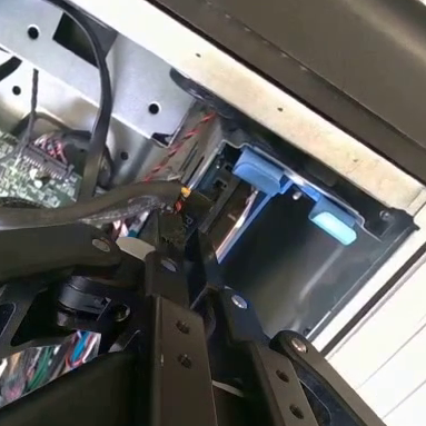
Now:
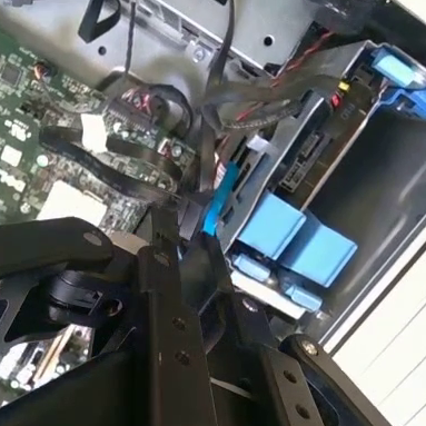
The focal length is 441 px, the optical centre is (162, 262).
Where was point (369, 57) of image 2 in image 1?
[235, 154]
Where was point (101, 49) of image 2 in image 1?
[15, 89]
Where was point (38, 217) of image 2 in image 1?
out of view
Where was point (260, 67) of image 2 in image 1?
[148, 136]
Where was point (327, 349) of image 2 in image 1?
out of view
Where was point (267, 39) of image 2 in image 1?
[152, 106]
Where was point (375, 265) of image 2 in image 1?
hidden
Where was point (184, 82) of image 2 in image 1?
hidden
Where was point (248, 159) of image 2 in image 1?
hidden
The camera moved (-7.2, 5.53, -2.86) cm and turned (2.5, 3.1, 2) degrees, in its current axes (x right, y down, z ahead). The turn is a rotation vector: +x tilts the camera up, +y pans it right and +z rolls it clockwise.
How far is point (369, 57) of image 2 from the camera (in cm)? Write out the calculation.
Same point in image 1: (235, 154)
Lens distortion: small
With the camera's turn undone = (235, 154) rotated by (-2.5, -3.1, -2) degrees = (207, 173)
Shift in x = 207 - 369 = -162 px
Pixels from centre = 207 - 162 = 45 px
Depth = (focal length * move right - pixels from centre * move ahead) / shift = (441 * (-7.2) - 45 * (-2.86)) / (-162) = (-3175.2 - (-128.7)) / (-162) = -3046.5 / (-162) = 18.8 cm
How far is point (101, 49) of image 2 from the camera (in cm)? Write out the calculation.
Same point in image 1: (15, 89)
Lens distortion: small
With the camera's turn undone = (15, 89) rotated by (-2.5, -3.1, -2) degrees = (-15, 113)
Shift in x = -15 - 101 = -116 px
Pixels from centre = -15 - 162 = -177 px
Depth = (focal length * move right - pixels from centre * move ahead) / shift = (441 * (-7.2) - (-177) * (-2.86)) / (-116) = (-3175.2 - 506.22) / (-116) = -3681.42 / (-116) = 31.7 cm
